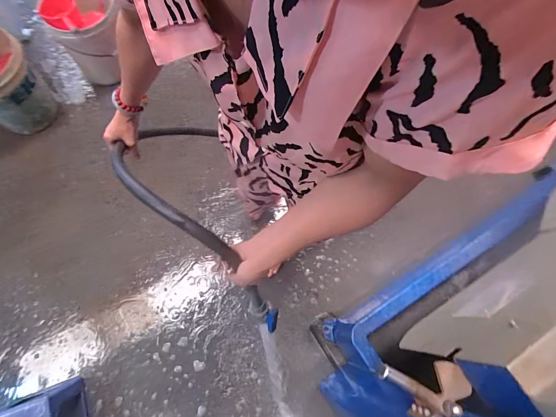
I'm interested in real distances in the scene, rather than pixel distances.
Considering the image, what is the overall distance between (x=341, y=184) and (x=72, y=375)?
118.3 cm

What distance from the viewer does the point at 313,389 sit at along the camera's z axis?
1182 millimetres

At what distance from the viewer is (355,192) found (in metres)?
0.39

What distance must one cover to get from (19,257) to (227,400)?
1.01 meters

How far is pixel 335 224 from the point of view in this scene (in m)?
0.41

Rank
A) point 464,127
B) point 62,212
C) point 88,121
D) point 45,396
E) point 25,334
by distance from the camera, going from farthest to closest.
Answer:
point 88,121
point 62,212
point 25,334
point 45,396
point 464,127

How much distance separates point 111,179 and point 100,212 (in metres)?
0.16

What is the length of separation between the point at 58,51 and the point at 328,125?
2.03m

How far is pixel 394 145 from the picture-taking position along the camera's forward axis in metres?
0.23

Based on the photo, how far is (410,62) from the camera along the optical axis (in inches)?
6.36

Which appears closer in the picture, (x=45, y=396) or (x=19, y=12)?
(x=45, y=396)

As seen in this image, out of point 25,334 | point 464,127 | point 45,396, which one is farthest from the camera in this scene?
point 25,334

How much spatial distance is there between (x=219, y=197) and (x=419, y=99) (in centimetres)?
126.4

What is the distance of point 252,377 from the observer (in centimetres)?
116.6

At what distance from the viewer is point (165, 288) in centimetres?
123.5

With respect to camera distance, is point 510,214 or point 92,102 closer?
point 510,214

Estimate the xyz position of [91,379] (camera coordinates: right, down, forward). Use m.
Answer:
(-0.667, 0.610, 1.068)

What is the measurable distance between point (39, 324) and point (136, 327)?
0.38 m

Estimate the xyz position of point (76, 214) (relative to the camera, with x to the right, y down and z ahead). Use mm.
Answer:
(-921, 26, 1359)

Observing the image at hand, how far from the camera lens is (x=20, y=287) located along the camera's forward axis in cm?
120.2

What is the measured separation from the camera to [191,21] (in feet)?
0.78

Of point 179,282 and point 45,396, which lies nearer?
point 45,396

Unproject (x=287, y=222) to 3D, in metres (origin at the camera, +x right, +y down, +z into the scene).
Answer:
(0.013, 0.020, 0.468)
